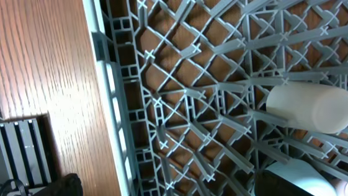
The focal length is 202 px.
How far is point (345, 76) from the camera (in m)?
0.34
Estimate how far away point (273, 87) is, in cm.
32.6
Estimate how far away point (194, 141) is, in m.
0.34
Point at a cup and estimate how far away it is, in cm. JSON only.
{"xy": [312, 108], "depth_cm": 24.2}
